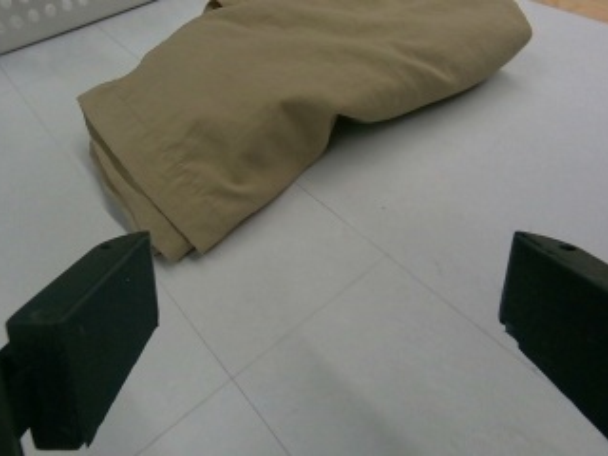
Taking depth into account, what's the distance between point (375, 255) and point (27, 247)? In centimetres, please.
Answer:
18.4 cm.
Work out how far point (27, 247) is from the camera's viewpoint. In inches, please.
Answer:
8.5 in.
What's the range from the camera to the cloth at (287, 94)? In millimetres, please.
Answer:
203 mm.
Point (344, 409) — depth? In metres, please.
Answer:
0.159 m.
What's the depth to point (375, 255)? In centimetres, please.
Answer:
20.5 cm.
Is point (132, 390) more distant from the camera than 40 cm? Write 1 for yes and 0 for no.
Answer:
0
